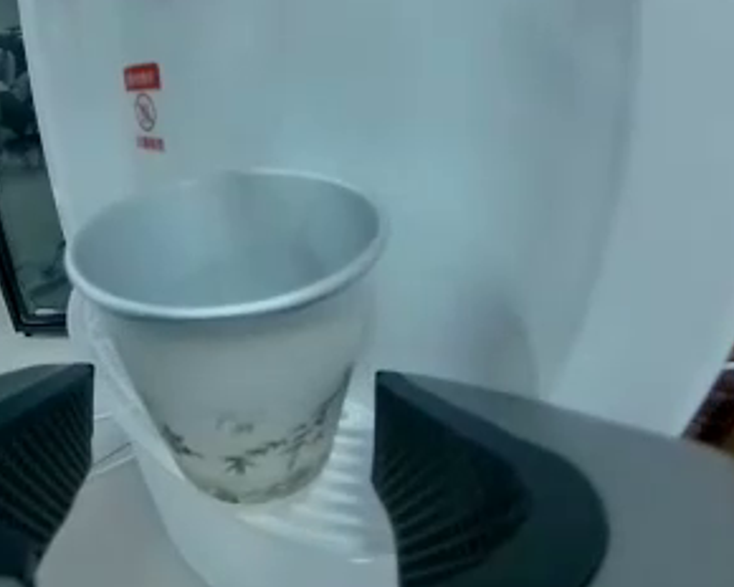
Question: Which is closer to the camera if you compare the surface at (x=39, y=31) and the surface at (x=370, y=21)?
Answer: the surface at (x=370, y=21)

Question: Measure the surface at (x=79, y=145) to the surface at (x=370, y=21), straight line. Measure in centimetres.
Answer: 17.5 centimetres

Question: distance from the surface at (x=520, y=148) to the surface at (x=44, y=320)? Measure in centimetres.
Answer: 98.0 centimetres

